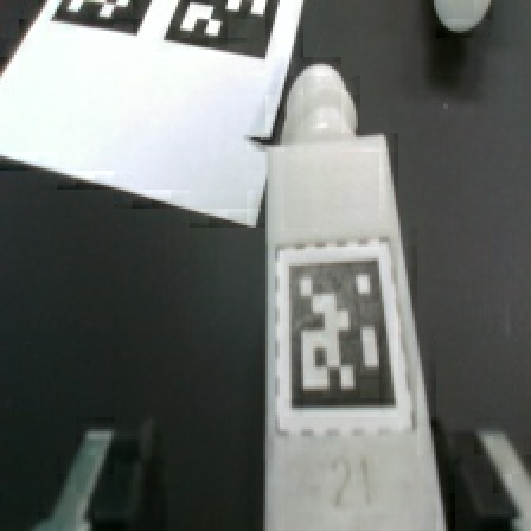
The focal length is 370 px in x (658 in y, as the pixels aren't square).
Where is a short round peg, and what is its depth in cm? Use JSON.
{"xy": [316, 100], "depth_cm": 10.9}
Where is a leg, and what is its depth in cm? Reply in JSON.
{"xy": [333, 238], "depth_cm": 8.5}
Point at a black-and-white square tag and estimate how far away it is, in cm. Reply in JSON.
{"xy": [333, 325], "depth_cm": 7.7}
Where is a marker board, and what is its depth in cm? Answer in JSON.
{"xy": [143, 107], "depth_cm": 15.6}
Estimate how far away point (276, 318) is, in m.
0.08
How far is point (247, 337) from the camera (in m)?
0.11
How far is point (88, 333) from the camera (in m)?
0.12
